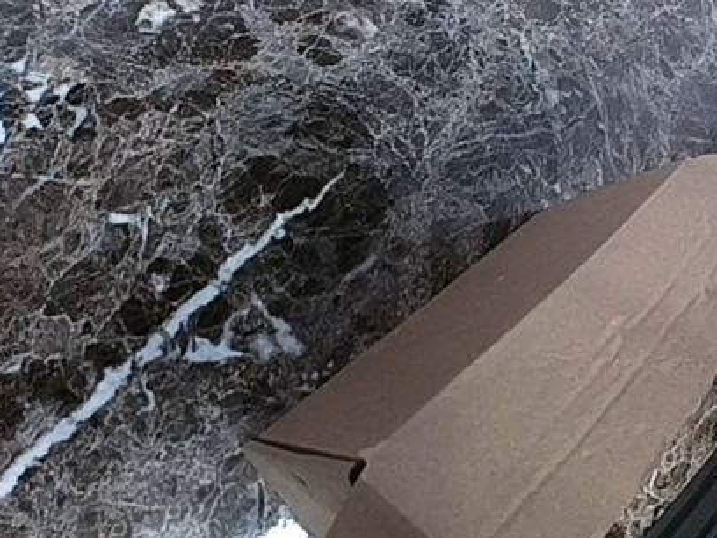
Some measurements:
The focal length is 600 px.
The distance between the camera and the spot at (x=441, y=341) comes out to eighteen centimetres.
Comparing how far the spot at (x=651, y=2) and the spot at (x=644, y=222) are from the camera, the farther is the spot at (x=651, y=2).
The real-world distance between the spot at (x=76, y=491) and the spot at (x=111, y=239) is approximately nine centimetres.
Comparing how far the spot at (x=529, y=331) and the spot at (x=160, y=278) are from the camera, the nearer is the spot at (x=529, y=331).
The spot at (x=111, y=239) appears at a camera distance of twenty centimetres.
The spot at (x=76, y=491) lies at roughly eighteen centimetres from the camera.
